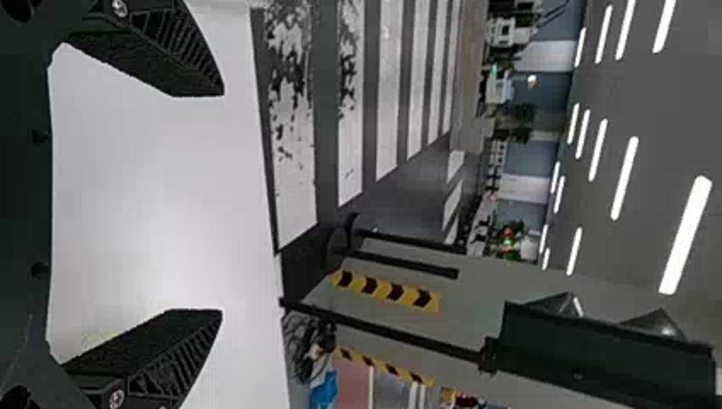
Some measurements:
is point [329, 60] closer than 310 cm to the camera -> Yep
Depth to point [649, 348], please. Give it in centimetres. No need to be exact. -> Approximately 137 cm
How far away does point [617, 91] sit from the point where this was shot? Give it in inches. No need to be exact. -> Approximately 261 in
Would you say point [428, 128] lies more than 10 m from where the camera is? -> Nope
